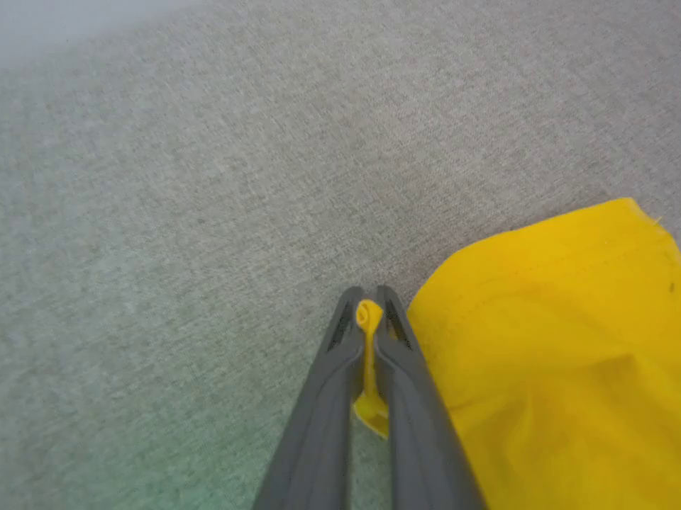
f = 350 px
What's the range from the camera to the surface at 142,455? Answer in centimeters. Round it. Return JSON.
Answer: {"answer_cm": 10}
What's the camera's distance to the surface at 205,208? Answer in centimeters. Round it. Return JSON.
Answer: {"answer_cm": 12}
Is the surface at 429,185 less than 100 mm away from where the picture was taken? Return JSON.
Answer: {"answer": false}
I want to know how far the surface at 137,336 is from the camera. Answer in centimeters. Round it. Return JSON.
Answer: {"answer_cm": 11}
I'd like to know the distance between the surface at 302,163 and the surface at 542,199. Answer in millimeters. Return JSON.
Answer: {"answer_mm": 91}
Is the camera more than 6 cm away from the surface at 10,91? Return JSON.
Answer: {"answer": true}
